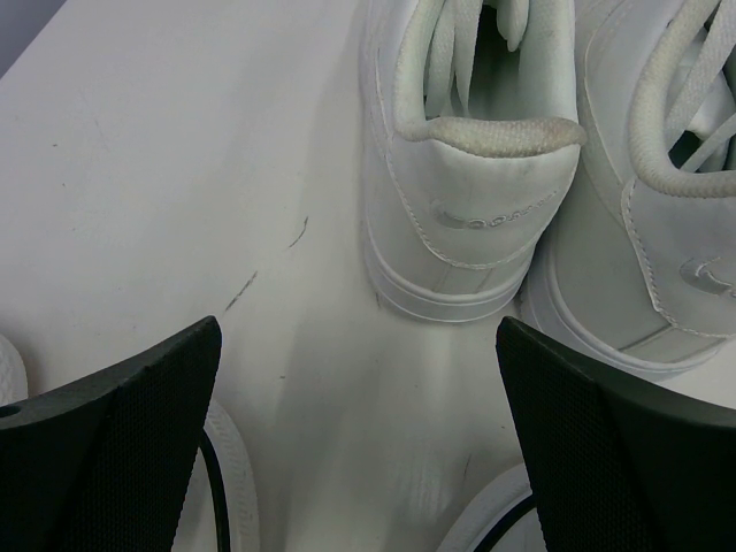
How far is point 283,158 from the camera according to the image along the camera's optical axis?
0.250 m

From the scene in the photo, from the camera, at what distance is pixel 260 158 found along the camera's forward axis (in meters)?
0.250

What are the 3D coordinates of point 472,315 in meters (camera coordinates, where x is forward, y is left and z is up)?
(0.188, -0.043, -0.015)

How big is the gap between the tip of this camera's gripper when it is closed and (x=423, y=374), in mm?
59

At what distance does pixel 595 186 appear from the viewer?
144mm

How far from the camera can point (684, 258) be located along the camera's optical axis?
11.7 centimetres

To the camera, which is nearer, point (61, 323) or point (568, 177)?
point (568, 177)

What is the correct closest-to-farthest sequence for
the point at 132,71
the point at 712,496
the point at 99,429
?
the point at 712,496 → the point at 99,429 → the point at 132,71

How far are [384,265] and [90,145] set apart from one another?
0.632ft

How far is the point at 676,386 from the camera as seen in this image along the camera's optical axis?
0.192 meters

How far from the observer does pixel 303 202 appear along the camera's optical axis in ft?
0.776

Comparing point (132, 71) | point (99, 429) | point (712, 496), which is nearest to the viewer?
point (712, 496)

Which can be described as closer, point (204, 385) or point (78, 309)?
point (204, 385)

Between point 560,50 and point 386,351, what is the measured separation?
0.134 m

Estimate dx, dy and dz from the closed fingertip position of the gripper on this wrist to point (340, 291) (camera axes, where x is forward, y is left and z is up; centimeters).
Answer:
(6.5, 1.0, 1.2)

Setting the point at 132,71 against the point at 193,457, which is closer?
the point at 193,457

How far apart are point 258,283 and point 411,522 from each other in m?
0.123

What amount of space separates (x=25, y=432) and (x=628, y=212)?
14.5cm

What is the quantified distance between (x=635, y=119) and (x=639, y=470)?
105 mm

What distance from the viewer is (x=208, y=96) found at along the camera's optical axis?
27.1cm

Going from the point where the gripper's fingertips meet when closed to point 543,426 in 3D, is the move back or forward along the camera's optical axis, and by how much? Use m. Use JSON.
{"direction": "back", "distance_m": 0.035}

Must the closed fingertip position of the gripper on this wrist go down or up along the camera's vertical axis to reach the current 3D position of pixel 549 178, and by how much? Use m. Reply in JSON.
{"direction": "up", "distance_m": 0.044}

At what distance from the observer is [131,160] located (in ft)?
0.818

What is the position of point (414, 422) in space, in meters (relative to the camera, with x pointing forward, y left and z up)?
(0.187, -0.019, -0.060)

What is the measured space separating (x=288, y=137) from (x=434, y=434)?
0.177 metres

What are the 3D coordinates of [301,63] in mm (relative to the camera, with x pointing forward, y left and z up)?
(283, 42, 135)

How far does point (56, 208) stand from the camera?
23.5cm
